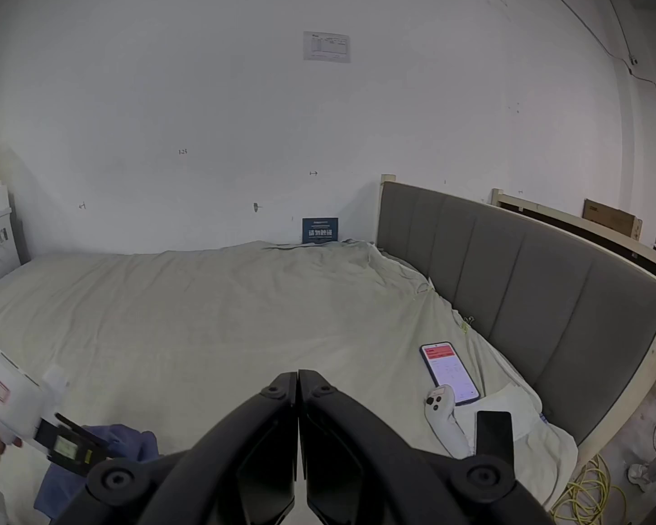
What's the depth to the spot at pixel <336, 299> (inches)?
27.7
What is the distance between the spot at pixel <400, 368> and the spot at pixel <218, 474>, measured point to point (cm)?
48.8
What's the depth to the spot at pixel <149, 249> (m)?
1.090
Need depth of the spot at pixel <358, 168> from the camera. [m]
1.182
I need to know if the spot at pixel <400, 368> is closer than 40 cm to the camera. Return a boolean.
false
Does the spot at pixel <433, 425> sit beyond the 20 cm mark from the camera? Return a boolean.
true
